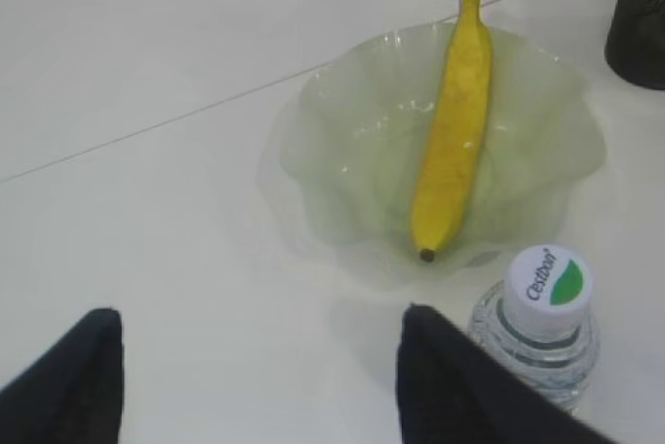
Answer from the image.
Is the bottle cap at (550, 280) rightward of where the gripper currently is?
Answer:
yes
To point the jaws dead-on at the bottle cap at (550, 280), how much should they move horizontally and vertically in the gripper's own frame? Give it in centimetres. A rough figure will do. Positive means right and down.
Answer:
(12, 6)
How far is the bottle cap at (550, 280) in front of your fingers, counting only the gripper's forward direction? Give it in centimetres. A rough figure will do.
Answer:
13
